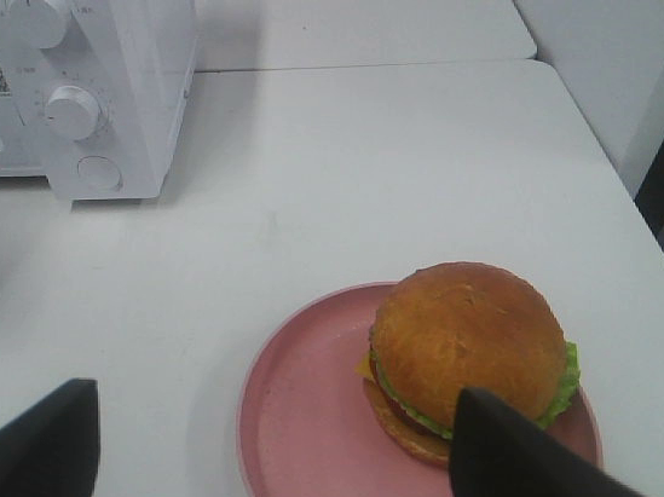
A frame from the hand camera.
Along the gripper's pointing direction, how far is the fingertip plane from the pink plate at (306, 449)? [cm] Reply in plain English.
The approach-axis offset between the TCP and the pink plate at (306, 449) is 19.6 cm.
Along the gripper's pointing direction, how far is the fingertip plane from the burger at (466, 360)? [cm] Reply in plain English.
The approach-axis offset between the TCP and the burger at (466, 360) is 15.6 cm.
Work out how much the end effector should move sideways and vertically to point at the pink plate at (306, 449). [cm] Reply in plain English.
Aligning the claw with the pink plate at (306, 449) in the end effector's frame takes 1.9 cm right and 15.7 cm down.
